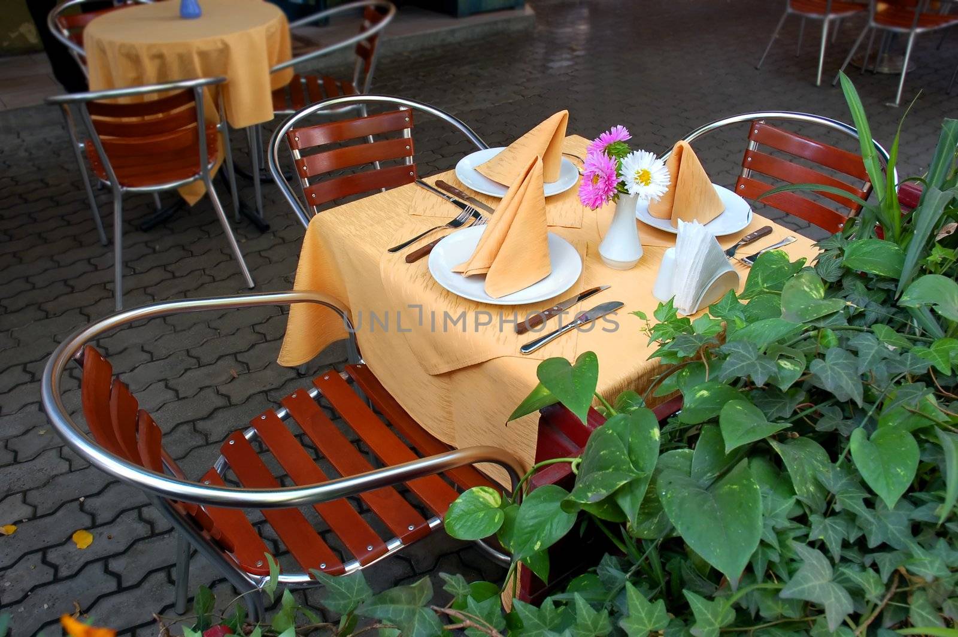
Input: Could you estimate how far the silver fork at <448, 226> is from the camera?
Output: About 155 centimetres.
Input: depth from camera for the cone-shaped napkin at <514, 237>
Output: About 134 centimetres.
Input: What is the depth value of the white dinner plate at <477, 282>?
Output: About 138 centimetres.
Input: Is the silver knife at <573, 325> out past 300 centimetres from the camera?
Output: No.
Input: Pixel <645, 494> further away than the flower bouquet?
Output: No.
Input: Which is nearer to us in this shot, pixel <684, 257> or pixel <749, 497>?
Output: Pixel <749, 497>.
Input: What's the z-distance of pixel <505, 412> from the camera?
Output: About 129 centimetres.
